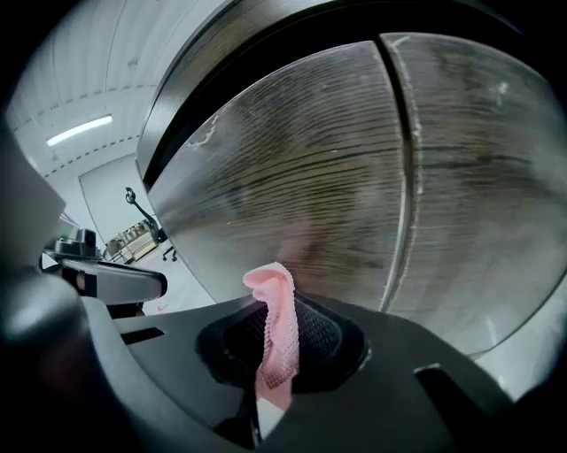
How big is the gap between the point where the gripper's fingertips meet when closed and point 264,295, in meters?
0.025

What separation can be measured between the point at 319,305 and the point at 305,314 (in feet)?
0.039

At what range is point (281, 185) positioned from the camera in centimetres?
8.1

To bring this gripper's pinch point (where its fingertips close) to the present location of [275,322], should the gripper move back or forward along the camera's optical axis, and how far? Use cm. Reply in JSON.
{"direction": "back", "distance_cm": 2.4}

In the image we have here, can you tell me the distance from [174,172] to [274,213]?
0.136 m

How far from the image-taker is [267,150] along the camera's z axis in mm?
73

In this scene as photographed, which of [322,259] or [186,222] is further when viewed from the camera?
[186,222]

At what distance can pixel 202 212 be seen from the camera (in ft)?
0.436

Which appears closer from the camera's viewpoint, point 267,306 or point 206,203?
point 267,306

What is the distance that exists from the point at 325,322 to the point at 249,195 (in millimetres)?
95

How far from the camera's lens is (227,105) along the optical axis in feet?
0.221

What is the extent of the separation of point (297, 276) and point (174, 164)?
17.8 cm

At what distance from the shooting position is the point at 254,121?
67 millimetres

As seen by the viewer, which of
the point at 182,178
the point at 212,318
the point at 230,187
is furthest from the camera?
the point at 182,178

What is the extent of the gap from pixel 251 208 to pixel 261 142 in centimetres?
4.8

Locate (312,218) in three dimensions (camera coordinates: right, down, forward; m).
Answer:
(0.017, -0.004, 0.083)

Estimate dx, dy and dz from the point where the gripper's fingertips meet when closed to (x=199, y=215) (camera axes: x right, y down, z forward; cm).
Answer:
(-9.0, -6.5, 3.1)

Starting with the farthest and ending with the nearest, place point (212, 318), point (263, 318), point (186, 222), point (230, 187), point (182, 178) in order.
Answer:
point (186, 222) → point (182, 178) → point (230, 187) → point (263, 318) → point (212, 318)

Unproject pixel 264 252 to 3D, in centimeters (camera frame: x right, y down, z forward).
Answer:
(-1.8, 2.4, 11.9)

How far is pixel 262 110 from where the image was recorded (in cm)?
6.2

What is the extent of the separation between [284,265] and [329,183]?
0.079 m

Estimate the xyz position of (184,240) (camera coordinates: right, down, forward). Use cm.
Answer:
(-17.1, 2.5, 19.8)

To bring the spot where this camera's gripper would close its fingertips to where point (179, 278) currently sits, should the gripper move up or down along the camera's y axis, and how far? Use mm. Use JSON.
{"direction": "down", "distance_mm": 502}

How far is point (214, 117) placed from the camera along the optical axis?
0.075 metres

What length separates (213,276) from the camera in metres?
0.213

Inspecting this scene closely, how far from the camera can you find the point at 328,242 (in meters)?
0.087
